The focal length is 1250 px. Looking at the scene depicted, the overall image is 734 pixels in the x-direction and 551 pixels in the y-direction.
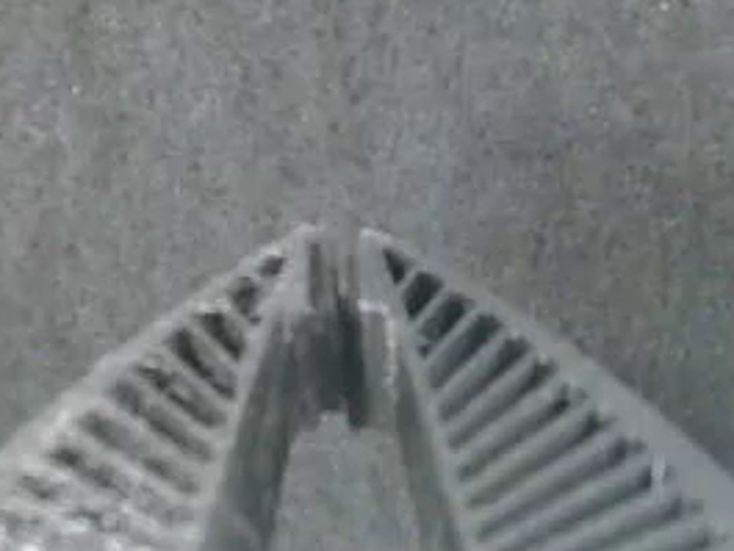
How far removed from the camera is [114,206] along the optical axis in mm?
163

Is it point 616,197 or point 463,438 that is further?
point 616,197

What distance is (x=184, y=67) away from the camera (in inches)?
6.42

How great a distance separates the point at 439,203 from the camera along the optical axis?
15.7 cm

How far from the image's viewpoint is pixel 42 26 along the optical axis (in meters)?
0.166

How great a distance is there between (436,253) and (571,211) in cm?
1.8

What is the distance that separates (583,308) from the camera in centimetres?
15.3

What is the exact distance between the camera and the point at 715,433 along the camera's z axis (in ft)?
0.493

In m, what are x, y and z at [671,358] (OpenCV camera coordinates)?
(0.036, 0.010, 0.151)

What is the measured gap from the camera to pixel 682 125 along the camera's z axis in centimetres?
15.3

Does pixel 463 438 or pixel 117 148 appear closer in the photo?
pixel 463 438

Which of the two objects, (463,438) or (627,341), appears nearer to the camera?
(463,438)

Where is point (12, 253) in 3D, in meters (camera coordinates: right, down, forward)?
(-0.045, -0.003, 0.164)

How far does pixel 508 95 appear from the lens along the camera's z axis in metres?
0.156

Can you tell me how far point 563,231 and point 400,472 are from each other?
35 millimetres

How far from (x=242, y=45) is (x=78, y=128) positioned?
2.4cm

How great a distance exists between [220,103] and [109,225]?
0.021 metres

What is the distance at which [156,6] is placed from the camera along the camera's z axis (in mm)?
164

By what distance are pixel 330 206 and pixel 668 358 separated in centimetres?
4.5

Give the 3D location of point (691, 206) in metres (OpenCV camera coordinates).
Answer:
(0.040, -0.008, 0.152)
